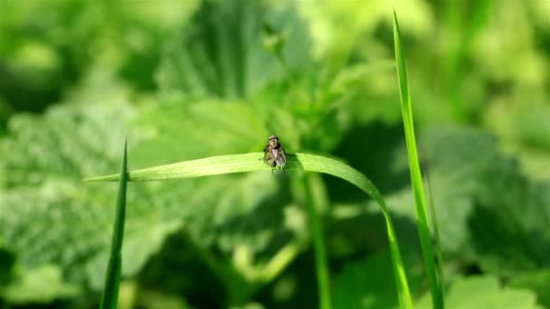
Prompt: Compare the depth of the fly and the broad green leaf at 481,202. Which is farther?
Response: the broad green leaf

